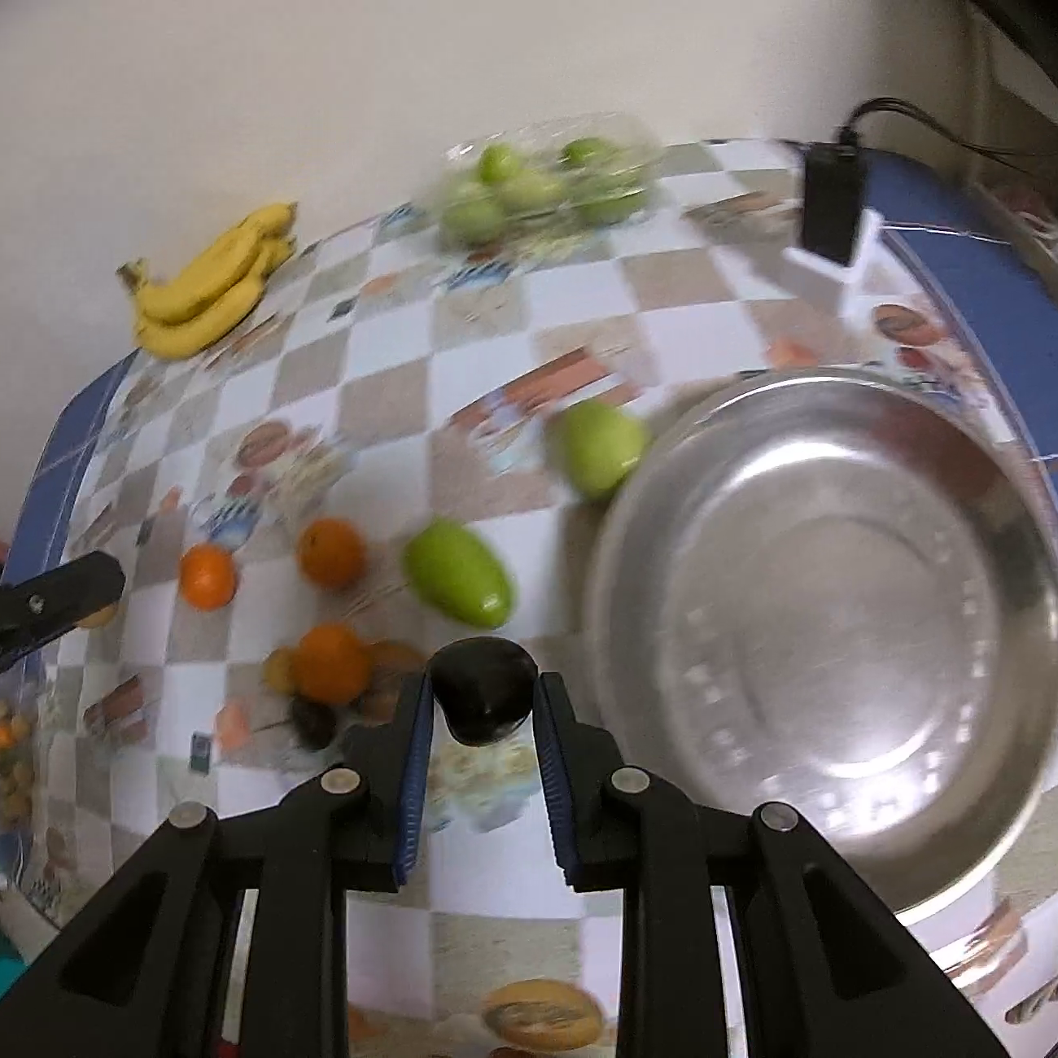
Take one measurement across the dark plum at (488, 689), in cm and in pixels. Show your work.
Real span ≈ 2.8 cm
Opposite edges: (466, 639), (509, 735)
Apparent span = √((509 - 466)² + (735 - 639)²) = 105 px
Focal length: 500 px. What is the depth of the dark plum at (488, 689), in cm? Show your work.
Depth = focal length × real span / apparent span = 500 × 2.8 / 105 = 13.3 cm
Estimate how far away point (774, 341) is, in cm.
22.4
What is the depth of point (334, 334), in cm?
34.2
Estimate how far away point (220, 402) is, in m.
0.37
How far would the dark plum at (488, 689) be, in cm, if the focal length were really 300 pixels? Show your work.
Depth = focal length × real span / apparent span = 300 × 2.8 / 105 = 8.0 cm
